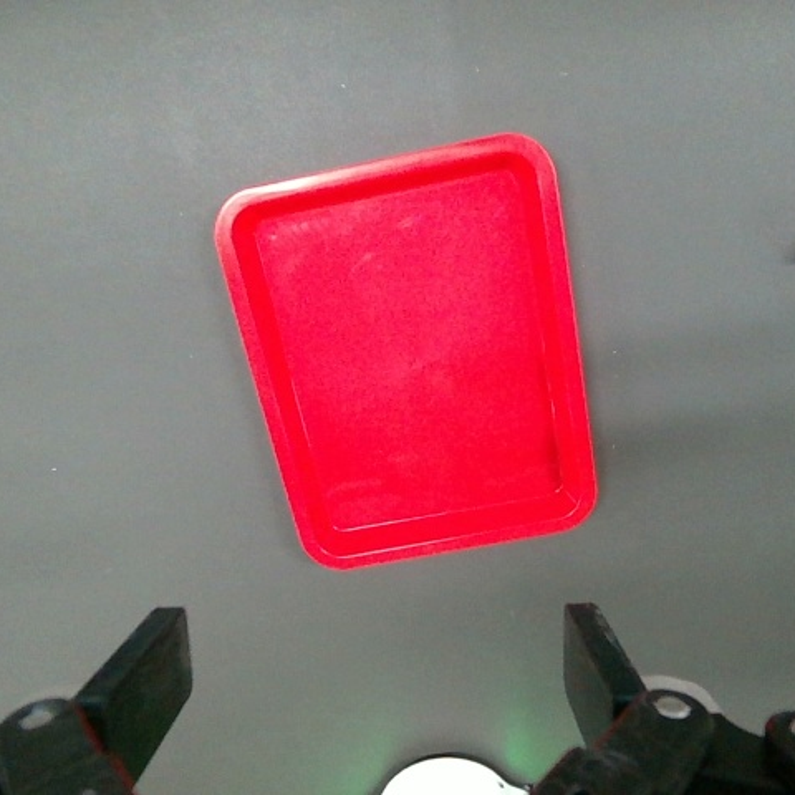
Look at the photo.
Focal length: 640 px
### how about the tray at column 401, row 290, up or down from the tool axis in the gripper cam? Answer in a sentence.
That's a move up.

### Estimate how far from the lens the tray is. Tell me briefly.
Somewhere near 20.9 inches.

